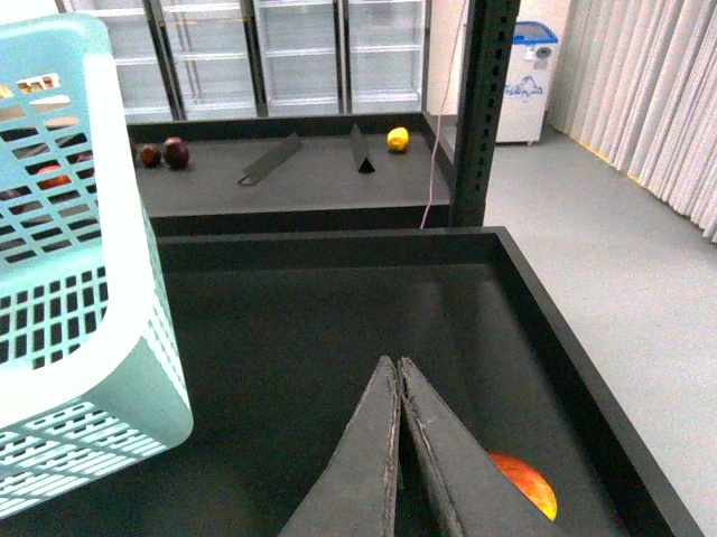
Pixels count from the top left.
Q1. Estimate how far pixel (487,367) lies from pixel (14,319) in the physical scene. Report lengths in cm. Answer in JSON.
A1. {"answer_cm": 56.8}

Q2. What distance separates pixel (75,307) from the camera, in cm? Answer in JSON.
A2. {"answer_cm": 39.3}

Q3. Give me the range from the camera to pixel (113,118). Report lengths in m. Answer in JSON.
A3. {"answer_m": 0.235}

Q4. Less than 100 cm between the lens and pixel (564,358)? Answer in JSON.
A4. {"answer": true}

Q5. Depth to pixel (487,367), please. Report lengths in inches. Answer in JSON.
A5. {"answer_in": 25.8}

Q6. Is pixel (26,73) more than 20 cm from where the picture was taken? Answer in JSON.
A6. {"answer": true}

